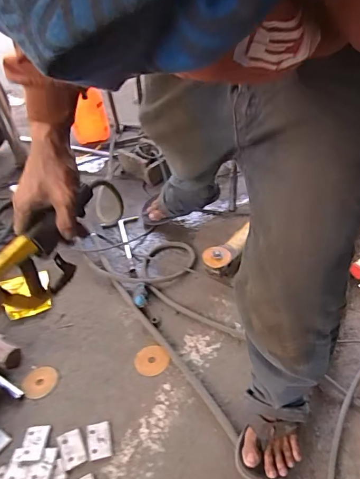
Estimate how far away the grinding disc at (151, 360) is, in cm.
89.4
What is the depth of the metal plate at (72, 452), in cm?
75.9
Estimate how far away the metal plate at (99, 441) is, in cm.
76.8
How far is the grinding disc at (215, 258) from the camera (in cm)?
100.6
